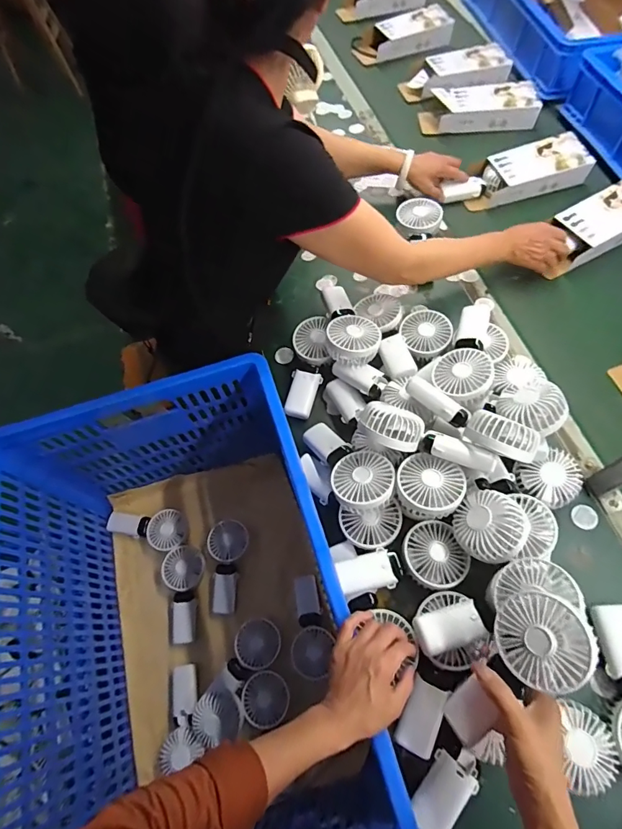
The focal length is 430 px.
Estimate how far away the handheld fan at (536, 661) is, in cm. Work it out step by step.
Opposite edges: (444, 710), (593, 630)
True span ≈ 17.0 cm
Span in pixels = √((593 − 444)² + (710 − 630)²) = 169 px
Distance = focal length × true span / span in pixels = 430 × 17.0 / 169 = 43.3 cm
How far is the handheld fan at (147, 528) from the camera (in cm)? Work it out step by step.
Opposite edges: (107, 530), (187, 526)
True span ≈ 18.2 cm
Span in pixels = √((187 − 107)² + (530 − 526)²) = 80 px
Distance = focal length × true span / span in pixels = 430 × 18.2 / 80 = 97.8 cm
